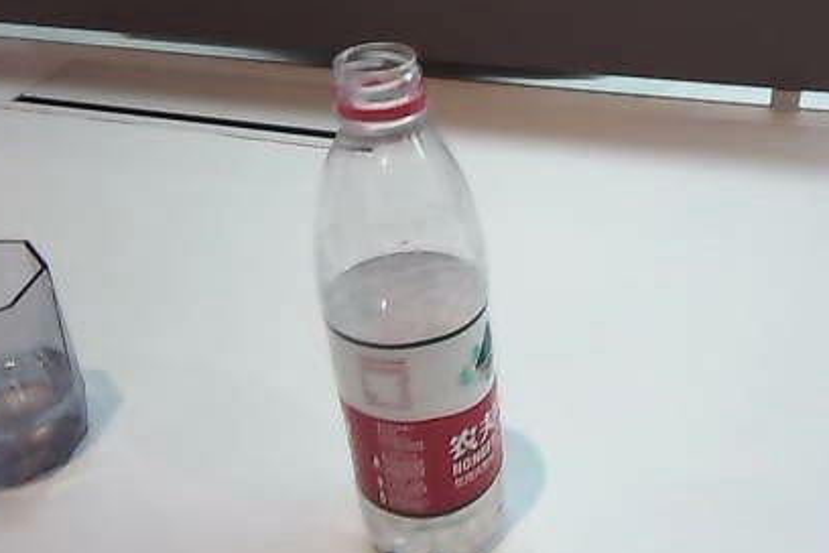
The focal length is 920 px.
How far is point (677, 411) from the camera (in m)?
0.48
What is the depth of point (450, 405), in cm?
35.6
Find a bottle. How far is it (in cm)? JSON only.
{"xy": [399, 240], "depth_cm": 31.8}
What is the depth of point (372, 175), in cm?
31.3
